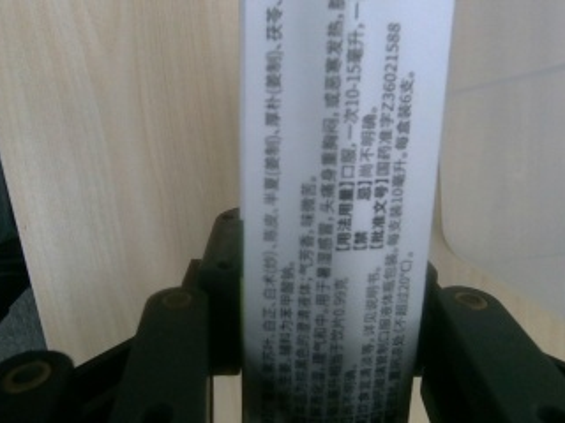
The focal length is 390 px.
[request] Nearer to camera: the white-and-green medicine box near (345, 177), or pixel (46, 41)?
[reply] It looks like the white-and-green medicine box near (345, 177) is nearer.
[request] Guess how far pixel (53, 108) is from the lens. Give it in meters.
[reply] Maybe 0.179 m.
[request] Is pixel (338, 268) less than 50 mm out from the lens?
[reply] no
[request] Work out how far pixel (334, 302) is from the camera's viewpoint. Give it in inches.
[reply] Pixel (334, 302) sits about 2.6 in away.
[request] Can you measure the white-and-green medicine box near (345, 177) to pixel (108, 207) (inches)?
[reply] Roughly 6.5 in.
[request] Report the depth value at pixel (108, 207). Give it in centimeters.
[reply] Roughly 19.2 cm from the viewpoint.
